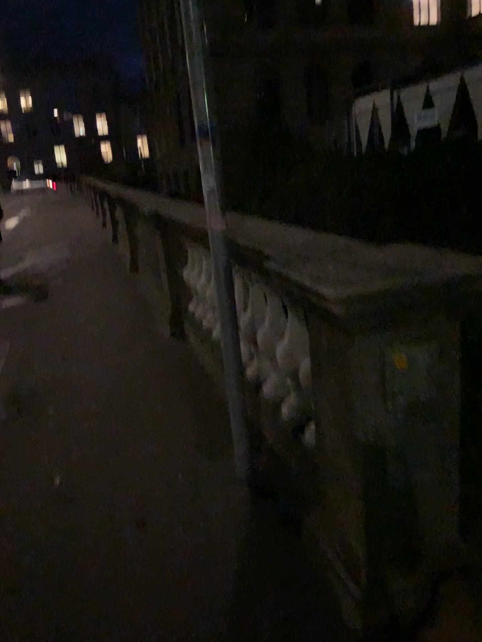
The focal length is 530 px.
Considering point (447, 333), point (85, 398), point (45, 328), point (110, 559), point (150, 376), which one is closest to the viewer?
point (447, 333)

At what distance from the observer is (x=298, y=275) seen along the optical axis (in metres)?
1.42

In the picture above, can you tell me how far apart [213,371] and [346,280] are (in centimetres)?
238

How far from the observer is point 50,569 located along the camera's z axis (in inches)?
77.7

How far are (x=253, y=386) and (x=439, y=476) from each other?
1315mm

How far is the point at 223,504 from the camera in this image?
87.1 inches

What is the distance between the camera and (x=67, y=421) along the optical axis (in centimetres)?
309

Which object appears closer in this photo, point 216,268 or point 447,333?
point 447,333

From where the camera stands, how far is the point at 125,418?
303 centimetres

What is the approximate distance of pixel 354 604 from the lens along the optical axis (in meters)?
1.62

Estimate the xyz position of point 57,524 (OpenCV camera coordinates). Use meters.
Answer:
(-0.76, 0.84, 2.22)

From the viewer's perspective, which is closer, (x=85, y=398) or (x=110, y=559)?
(x=110, y=559)

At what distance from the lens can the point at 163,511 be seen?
7.25 feet

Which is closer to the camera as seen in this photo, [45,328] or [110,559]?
[110,559]

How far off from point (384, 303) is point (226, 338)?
33.0 inches

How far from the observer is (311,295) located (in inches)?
63.1

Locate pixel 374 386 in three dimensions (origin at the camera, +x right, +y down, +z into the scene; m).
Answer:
(0.37, 0.18, 1.49)

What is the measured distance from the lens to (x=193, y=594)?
1.78 m

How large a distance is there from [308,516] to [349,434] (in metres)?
0.43

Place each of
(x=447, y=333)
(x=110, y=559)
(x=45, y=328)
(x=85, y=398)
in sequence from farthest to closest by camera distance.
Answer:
1. (x=45, y=328)
2. (x=85, y=398)
3. (x=110, y=559)
4. (x=447, y=333)

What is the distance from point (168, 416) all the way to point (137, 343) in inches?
54.2

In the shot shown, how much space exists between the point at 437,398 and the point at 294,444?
0.86 m

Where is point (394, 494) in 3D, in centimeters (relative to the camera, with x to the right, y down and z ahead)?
(46, 52, 160)
